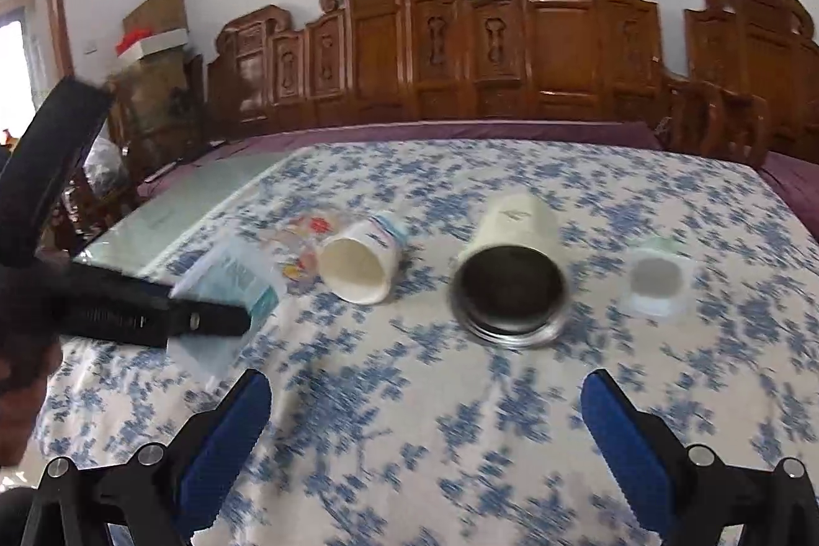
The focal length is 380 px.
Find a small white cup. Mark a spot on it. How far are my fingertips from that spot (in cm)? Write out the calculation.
Where the fingertips would meet: at (429, 373), depth ≈ 12.9 cm
Small white cup: at (357, 260), depth ≈ 34.1 cm
Forward = object depth - fingertip depth = 34.1 - 12.9 = 21.2 cm
Right of the fingertips ≈ -6.3 cm
Down from the fingertips ≈ -4.4 cm
Straight-line distance = √(forward² + right² + down²) = √(21.2² + (-6.3)² + (-4.4)²) = 22.5 cm
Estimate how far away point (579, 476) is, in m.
0.193
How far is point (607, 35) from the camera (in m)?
1.010
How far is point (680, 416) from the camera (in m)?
0.207
